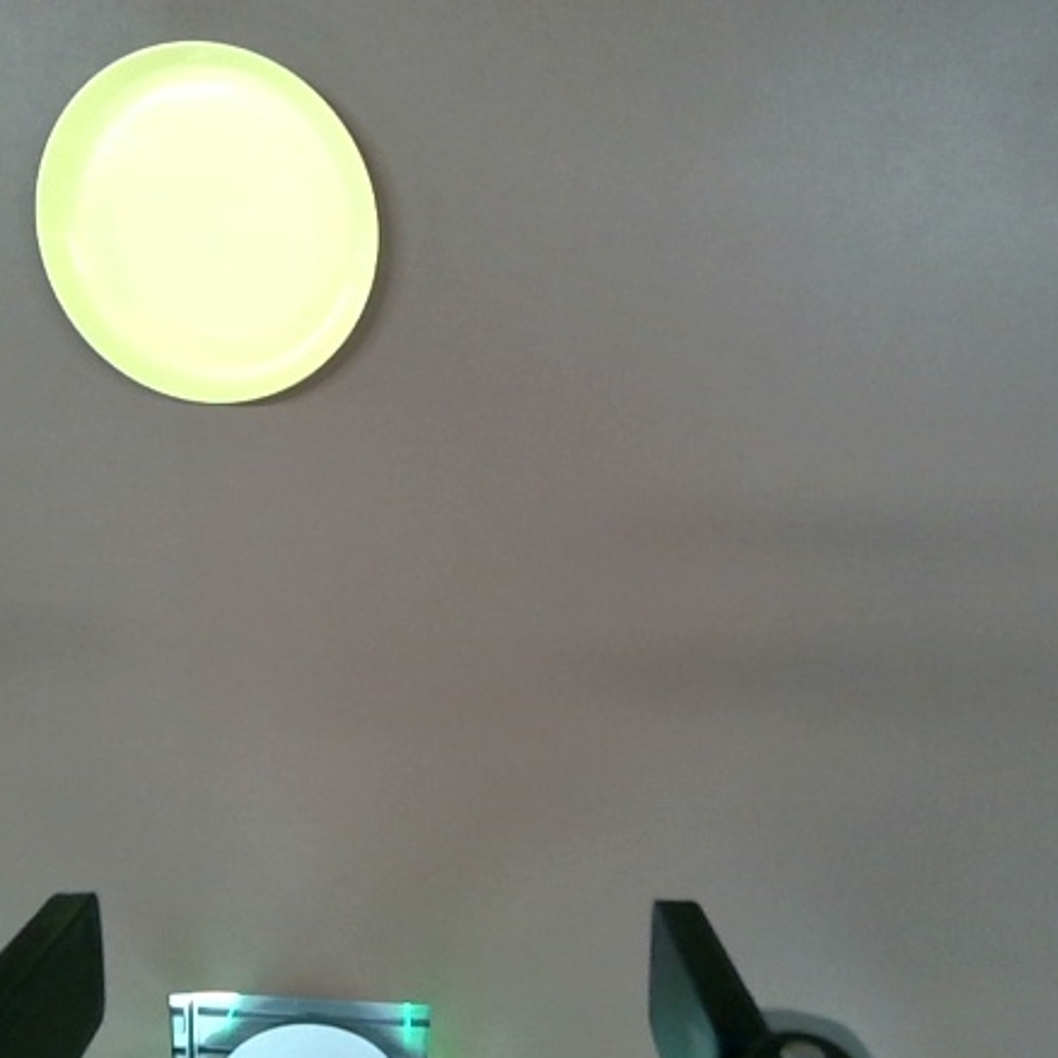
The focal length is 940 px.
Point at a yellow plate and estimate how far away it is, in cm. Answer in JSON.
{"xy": [204, 199], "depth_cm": 51.6}
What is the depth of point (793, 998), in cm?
69.9
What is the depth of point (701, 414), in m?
0.558
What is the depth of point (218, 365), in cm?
54.5
